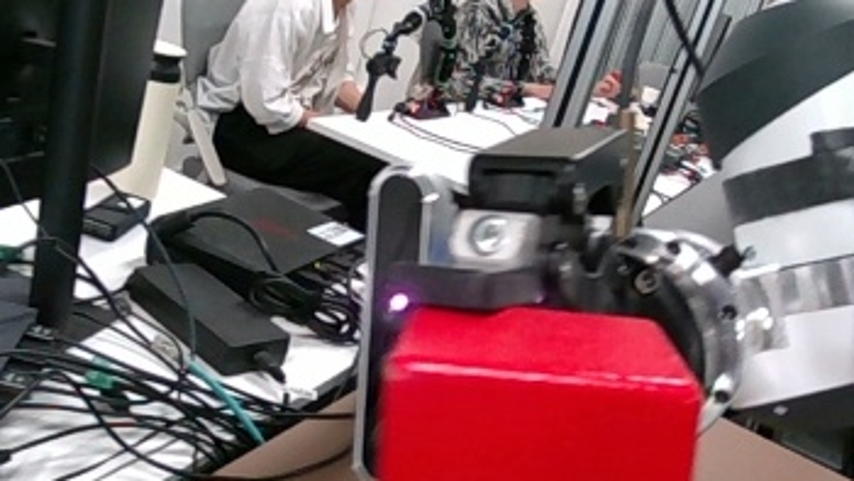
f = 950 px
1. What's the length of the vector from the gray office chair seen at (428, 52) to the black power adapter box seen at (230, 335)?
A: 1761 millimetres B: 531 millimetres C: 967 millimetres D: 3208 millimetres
A
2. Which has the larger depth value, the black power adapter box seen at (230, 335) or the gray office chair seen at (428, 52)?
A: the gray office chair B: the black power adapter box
A
